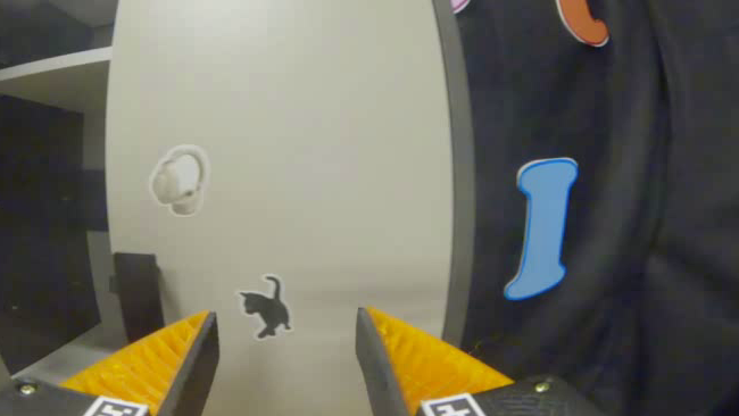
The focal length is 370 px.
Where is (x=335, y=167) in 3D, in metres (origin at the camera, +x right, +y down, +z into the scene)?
(-0.022, -0.031, 0.244)

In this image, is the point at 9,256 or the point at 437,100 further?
the point at 9,256

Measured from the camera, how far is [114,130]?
0.691 feet

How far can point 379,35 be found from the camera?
0.237 metres

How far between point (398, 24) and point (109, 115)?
0.759 ft

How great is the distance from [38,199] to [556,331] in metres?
0.980

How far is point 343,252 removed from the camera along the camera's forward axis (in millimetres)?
253

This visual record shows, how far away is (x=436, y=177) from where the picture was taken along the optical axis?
258 mm

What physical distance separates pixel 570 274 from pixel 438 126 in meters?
0.582

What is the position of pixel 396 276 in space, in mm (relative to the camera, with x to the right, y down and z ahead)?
(21, 57, 263)

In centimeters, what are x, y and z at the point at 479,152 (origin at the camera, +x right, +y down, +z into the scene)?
(17.8, -9.4, 56.1)

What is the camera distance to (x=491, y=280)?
0.612 m

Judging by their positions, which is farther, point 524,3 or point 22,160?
point 524,3

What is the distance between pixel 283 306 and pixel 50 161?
1.462ft

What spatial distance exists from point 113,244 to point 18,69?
0.261 metres

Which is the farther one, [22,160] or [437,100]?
[22,160]

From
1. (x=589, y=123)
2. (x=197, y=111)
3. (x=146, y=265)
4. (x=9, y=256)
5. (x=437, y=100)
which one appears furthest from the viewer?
(x=589, y=123)

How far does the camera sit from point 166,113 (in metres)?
0.217

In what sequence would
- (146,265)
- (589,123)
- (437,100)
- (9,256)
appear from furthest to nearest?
(589,123) > (9,256) > (437,100) > (146,265)

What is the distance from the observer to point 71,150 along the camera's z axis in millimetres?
433

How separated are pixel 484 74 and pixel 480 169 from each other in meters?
0.175

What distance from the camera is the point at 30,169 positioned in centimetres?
33.0

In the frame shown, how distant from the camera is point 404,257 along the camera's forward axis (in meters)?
0.262
